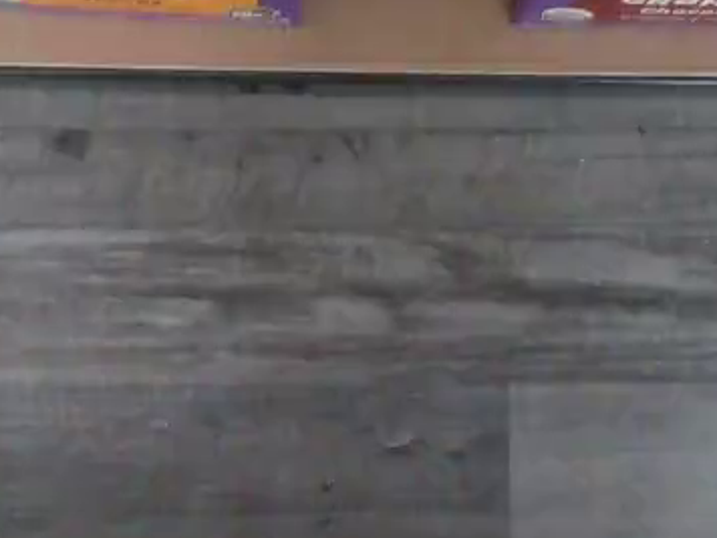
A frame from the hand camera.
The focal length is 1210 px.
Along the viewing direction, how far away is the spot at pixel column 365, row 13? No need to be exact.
The z-distance from the camera to the spot at pixel column 365, row 13 is 21in.

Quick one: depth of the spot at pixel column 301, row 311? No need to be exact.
Along the camera's viewing axis, the spot at pixel column 301, row 311 is 23in out.

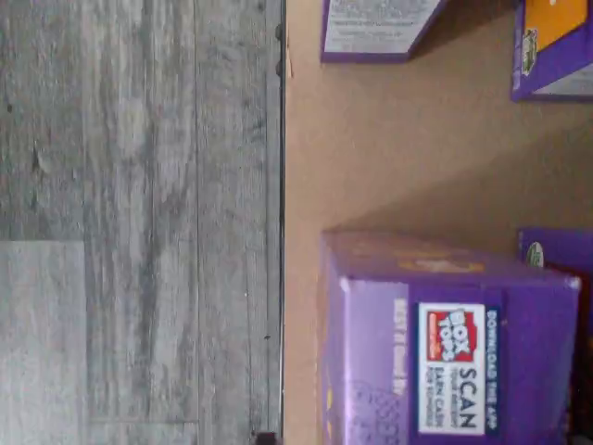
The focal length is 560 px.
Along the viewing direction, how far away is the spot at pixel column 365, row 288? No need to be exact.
The z-distance from the camera to the spot at pixel column 365, row 288 is 4in.

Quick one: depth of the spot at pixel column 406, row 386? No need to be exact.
Along the camera's viewing axis, the spot at pixel column 406, row 386 is 4in out.

